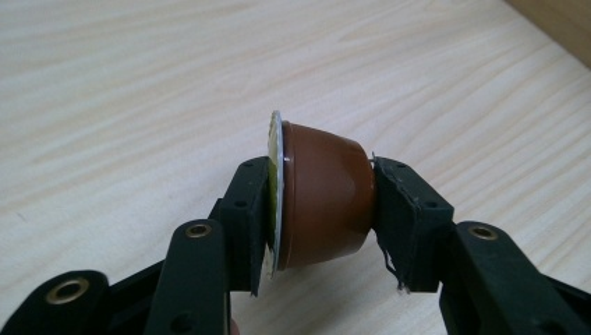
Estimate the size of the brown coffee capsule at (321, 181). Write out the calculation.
Real span ≈ 4.1 cm
Opposite edges: (321, 130), (321, 261)
Apparent span = 261 − 130 = 131 px
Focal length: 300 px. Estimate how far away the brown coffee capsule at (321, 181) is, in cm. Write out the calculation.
Distance = focal length × real span / apparent span = 300 × 4.1 / 131 = 9.4 cm
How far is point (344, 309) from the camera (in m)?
0.122
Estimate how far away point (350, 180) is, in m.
0.091
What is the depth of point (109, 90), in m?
0.166
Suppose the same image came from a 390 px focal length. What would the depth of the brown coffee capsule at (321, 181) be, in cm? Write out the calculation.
Distance = focal length × real span / apparent span = 390 × 4.1 / 131 = 12.2 cm
